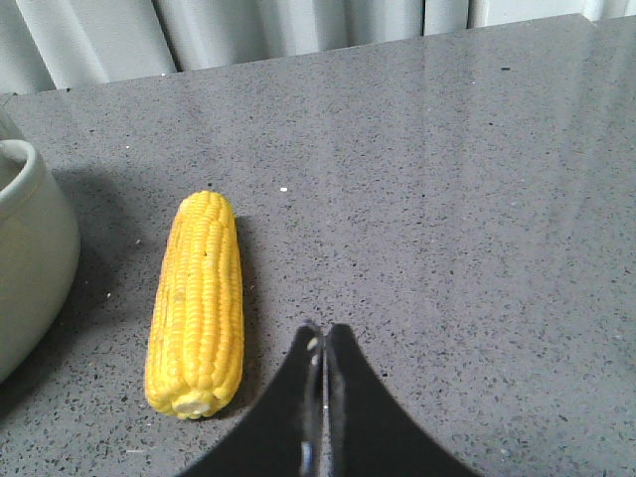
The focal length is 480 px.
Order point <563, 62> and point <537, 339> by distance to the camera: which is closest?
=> point <537, 339>
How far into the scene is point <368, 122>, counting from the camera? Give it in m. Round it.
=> 0.46
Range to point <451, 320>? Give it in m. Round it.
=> 0.29
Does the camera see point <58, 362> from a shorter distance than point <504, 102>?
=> yes
